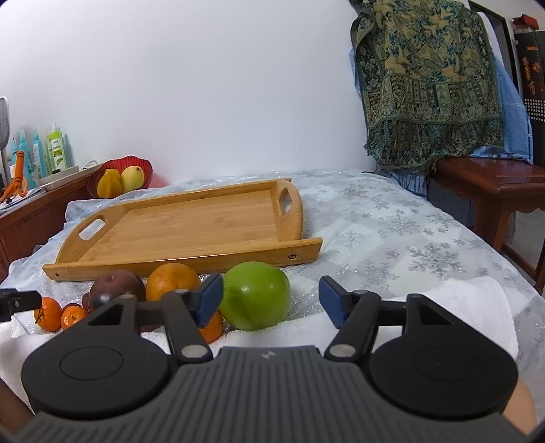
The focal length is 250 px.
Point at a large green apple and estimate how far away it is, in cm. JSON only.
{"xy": [256, 288], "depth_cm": 17.5}
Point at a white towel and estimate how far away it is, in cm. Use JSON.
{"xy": [477, 302], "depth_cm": 12.8}
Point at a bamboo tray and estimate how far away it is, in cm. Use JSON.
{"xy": [216, 229], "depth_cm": 34.6}
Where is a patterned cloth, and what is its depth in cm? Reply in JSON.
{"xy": [424, 65], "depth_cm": 58.6}
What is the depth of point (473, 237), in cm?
27.7
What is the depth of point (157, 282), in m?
0.194
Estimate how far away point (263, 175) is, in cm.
67.1
